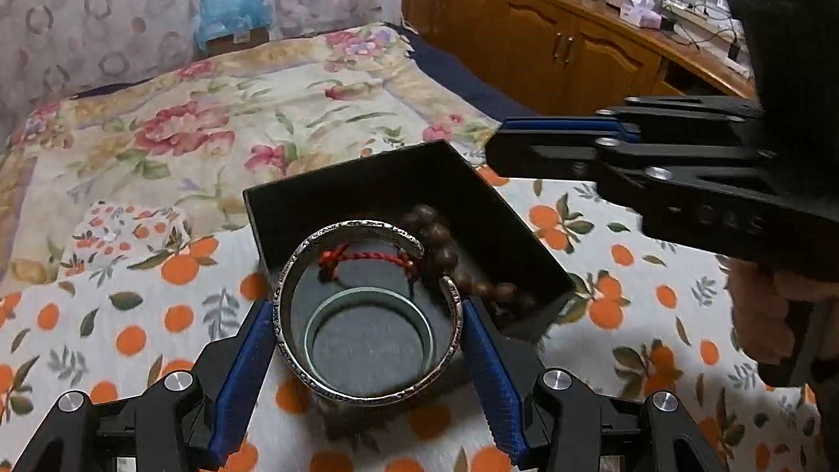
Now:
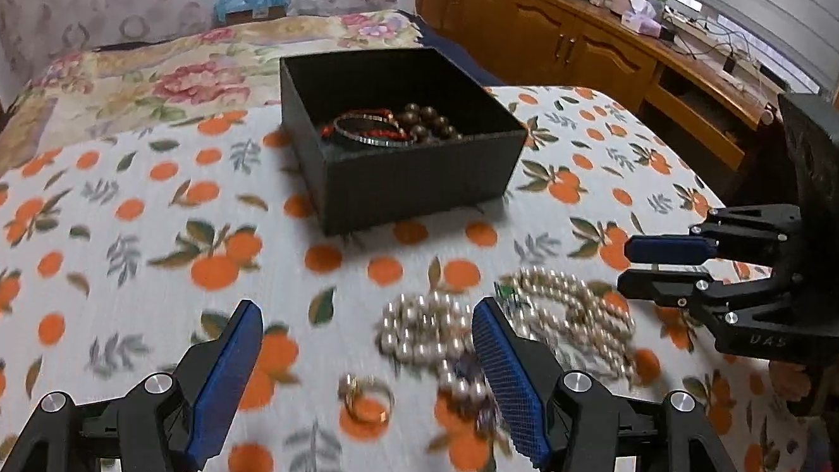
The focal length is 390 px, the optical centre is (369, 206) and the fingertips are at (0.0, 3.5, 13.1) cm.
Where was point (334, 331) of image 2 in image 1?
out of view
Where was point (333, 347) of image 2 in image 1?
out of view
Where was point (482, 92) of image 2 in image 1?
[512, 212]
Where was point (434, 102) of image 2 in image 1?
[442, 201]
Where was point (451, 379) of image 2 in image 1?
out of view
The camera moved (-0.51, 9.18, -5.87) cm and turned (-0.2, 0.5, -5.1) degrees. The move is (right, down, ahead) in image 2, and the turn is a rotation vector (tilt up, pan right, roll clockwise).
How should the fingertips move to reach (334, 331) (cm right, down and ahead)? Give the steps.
Match in image 1: out of view, so can't triangulate
Estimated depth ≈ 18.1 cm
Right of the camera ≈ -1.7 cm
Down from the camera ≈ 6.0 cm
From the fingertips = (right, down, depth) − fingertips = (-1.7, 6.0, 18.1) − (0.0, 3.5, 13.1) = (-1.7, 2.5, 5.0) cm
Between the fingers? no
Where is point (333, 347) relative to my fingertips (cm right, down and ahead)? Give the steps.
Match in image 1: out of view, so can't triangulate
Estimated depth ≈ 17.4 cm
Right of the camera ≈ -1.7 cm
Down from the camera ≈ 6.6 cm
From the fingertips = (right, down, depth) − fingertips = (-1.7, 6.6, 17.4) − (0.0, 3.5, 13.1) = (-1.7, 3.1, 4.3) cm
Between the fingers? no
